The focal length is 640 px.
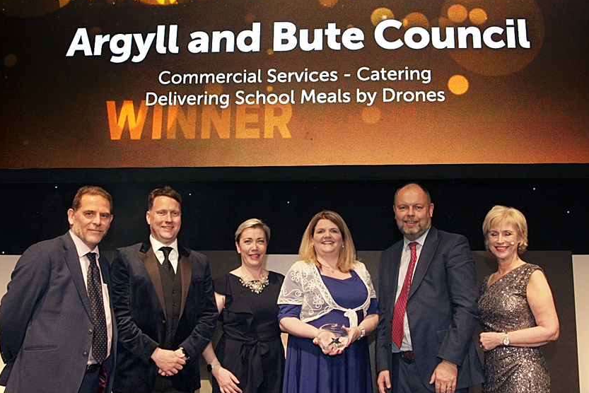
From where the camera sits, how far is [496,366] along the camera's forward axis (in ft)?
10.4

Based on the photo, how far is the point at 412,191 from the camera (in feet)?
11.3

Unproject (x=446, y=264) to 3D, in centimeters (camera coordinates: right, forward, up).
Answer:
(79, 332, -35)

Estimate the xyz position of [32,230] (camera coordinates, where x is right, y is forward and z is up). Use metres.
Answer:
(-2.00, 5.00, -0.25)

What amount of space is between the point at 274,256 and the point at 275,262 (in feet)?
0.14

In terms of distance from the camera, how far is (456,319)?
10.4 feet

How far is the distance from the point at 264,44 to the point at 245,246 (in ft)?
4.68

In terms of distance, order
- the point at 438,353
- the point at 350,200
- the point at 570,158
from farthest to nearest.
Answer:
the point at 350,200 > the point at 570,158 > the point at 438,353

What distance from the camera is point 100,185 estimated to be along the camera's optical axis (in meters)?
4.66

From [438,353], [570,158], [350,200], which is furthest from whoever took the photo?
[350,200]

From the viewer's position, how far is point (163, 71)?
4.25 meters

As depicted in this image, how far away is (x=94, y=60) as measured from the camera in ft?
14.2

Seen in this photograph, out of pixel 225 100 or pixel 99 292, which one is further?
pixel 225 100

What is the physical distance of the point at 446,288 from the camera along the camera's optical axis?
3302mm

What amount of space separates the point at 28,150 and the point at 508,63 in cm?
317

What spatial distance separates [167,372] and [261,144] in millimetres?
1509

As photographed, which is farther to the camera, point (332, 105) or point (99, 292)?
point (332, 105)

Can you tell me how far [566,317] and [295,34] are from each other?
2.74m

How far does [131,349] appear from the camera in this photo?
3.33m

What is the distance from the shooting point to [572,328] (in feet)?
14.7

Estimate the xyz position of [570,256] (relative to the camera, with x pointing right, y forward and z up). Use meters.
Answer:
(1.99, 4.56, -0.44)

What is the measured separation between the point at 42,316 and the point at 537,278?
2470 mm

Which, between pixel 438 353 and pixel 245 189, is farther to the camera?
pixel 245 189
